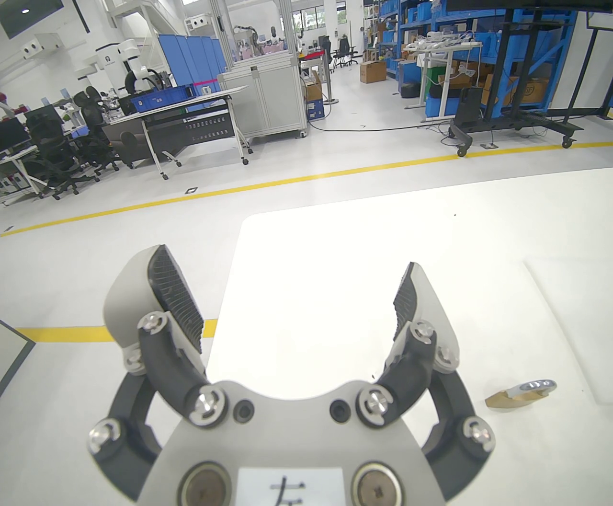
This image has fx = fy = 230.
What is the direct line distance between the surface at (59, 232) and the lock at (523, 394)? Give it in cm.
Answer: 330.3 cm
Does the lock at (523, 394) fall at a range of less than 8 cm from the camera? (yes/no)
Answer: no
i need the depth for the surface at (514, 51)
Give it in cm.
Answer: 157.7 cm
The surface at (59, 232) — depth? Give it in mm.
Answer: 2169 mm
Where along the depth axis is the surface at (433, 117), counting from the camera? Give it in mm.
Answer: 2421 mm
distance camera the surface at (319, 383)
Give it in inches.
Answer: 10.1 in
